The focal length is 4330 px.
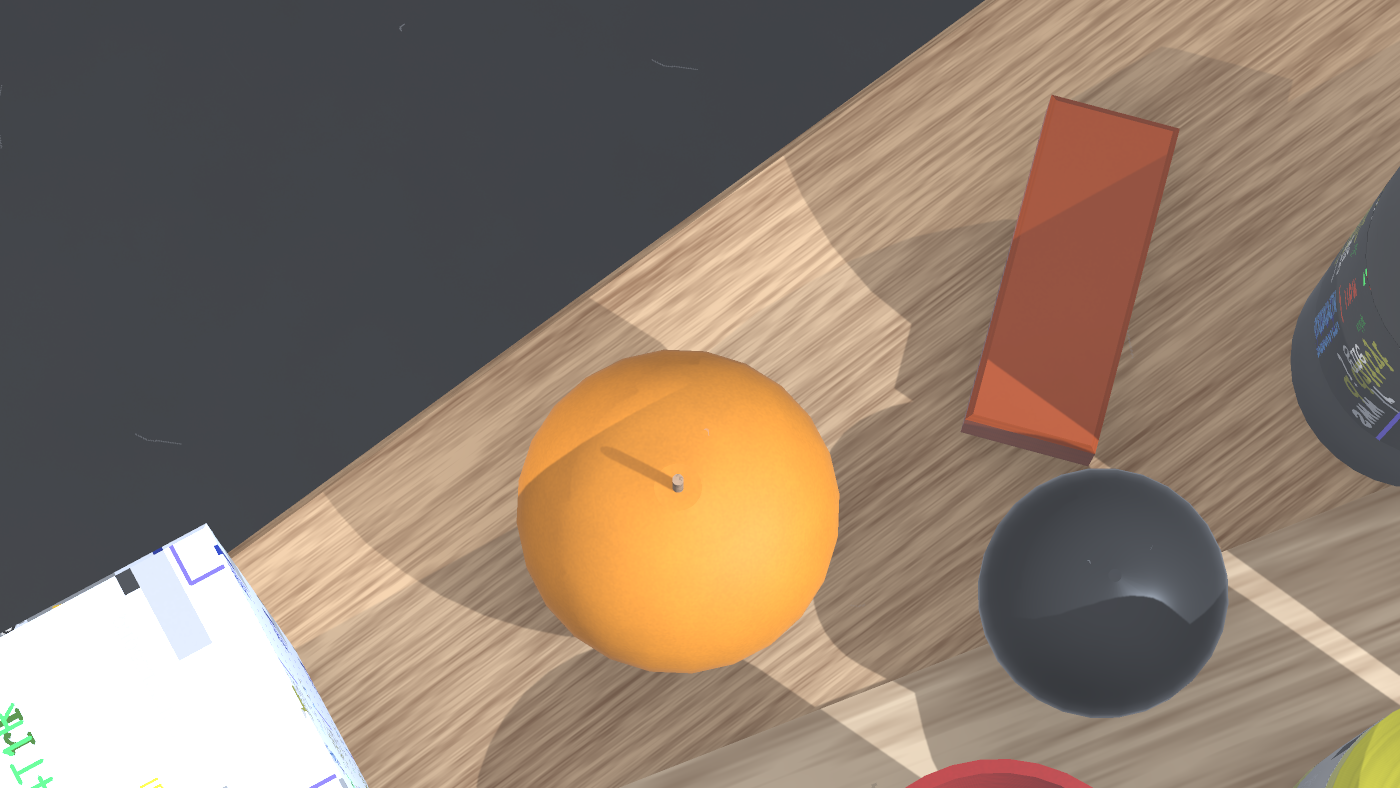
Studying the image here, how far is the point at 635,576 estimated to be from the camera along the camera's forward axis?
3.125 feet

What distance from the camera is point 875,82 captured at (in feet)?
3.410

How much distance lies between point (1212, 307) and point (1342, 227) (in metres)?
0.037

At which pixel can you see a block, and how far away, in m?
[1070, 280], 1.009 m

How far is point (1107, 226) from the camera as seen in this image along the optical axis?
101.1 centimetres

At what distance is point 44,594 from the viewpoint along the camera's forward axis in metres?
1.790

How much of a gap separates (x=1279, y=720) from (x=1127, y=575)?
7.5 cm

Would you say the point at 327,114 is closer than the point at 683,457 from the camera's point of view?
No

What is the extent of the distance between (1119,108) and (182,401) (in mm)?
834

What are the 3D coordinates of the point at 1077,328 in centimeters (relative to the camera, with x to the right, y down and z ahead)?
(8.8, -1.5, 100.7)

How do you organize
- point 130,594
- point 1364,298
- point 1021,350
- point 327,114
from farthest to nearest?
point 327,114 > point 1021,350 > point 1364,298 > point 130,594

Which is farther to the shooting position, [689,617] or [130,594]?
[689,617]

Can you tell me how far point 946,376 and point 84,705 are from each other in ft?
0.921

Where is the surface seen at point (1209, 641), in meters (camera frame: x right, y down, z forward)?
(0.114, 0.056, 0.972)

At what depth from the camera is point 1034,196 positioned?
101.2 centimetres

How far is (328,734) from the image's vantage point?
888 millimetres

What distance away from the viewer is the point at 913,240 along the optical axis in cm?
103.1

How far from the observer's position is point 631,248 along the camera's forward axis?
1.818 meters
